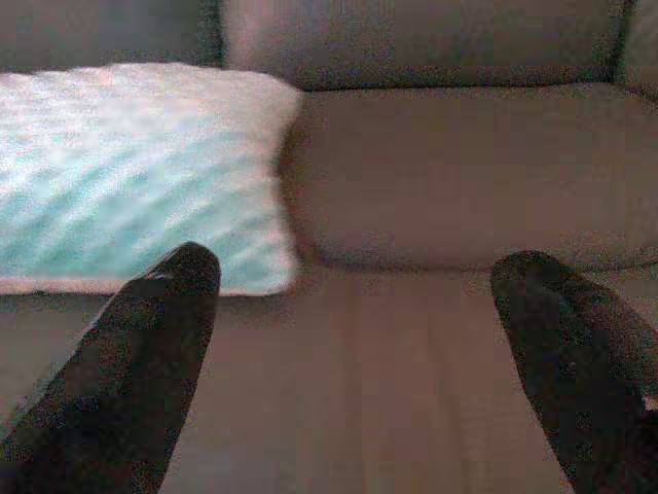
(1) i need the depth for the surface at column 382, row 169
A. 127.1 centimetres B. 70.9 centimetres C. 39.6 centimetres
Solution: C
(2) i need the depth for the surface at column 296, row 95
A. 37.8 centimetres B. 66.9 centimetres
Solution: A
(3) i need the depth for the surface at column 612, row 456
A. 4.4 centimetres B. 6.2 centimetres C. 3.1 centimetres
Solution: B
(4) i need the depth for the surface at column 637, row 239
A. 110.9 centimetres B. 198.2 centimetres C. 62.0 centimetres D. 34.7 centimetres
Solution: D
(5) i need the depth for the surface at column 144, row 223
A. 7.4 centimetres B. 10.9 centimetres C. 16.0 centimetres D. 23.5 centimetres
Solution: D
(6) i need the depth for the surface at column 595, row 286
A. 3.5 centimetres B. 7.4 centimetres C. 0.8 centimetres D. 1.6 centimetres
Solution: B
